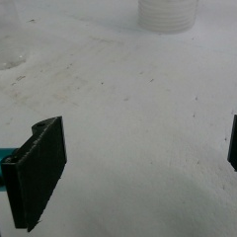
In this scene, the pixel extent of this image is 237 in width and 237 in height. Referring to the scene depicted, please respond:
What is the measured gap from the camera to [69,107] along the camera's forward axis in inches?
6.91

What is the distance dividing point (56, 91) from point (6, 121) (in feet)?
0.156

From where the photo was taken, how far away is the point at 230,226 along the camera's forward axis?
4.14 inches

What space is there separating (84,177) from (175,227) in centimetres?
5.8

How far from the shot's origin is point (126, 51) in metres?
0.228

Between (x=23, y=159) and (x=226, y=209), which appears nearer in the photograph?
(x=23, y=159)

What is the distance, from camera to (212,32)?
0.243 meters

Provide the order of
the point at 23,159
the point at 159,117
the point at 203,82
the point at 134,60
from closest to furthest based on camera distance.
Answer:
the point at 23,159 → the point at 159,117 → the point at 203,82 → the point at 134,60

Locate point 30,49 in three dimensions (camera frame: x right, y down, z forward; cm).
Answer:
(-10.2, -7.9, 25.0)

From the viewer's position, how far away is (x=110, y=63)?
0.215m

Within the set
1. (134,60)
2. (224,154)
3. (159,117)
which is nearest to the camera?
(224,154)

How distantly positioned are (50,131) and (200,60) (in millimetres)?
171

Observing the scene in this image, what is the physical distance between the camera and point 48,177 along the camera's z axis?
8.1 centimetres

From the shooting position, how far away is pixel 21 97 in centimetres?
19.0

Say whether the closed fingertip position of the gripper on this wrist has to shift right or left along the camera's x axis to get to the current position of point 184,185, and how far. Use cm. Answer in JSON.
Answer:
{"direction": "right", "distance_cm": 2.6}

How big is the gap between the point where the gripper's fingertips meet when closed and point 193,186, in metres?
0.046

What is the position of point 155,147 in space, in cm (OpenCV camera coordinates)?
(2.4, 1.9, 14.1)

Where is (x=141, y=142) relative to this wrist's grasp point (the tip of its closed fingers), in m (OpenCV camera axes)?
(0.004, 0.010, 0.033)

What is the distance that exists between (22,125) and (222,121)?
149 mm

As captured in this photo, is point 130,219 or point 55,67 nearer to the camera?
point 130,219

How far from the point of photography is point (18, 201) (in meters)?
0.064

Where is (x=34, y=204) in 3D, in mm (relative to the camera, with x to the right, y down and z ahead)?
(-27, 28, 69)

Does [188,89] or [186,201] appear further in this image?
[188,89]

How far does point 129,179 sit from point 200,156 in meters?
0.047

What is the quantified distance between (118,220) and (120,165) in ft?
0.108

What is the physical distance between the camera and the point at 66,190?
0.415 ft

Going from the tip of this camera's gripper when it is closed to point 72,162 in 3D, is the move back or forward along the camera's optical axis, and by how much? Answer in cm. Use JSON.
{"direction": "forward", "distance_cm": 2.7}
